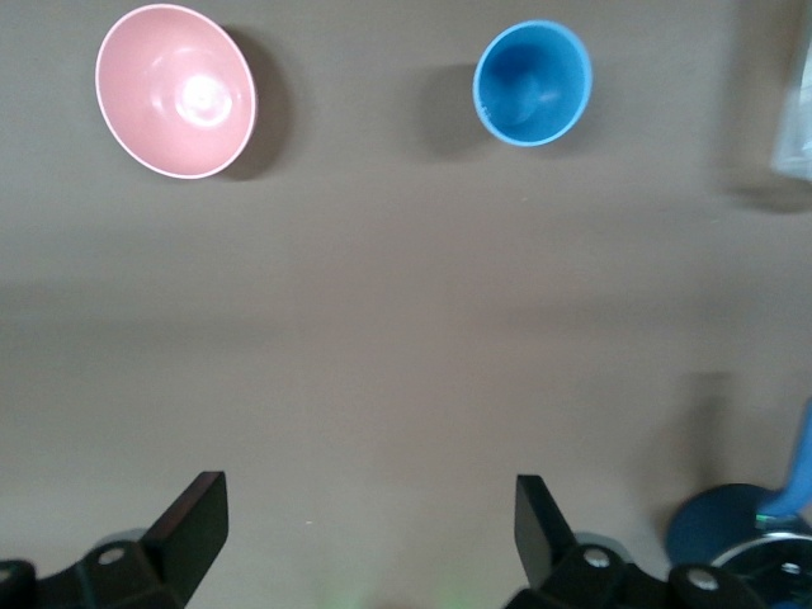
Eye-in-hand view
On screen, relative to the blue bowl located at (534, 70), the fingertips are lower.
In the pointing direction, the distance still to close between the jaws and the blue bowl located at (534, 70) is 11 in.
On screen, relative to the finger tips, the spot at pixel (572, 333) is higher.
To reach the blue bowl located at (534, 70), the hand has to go right.
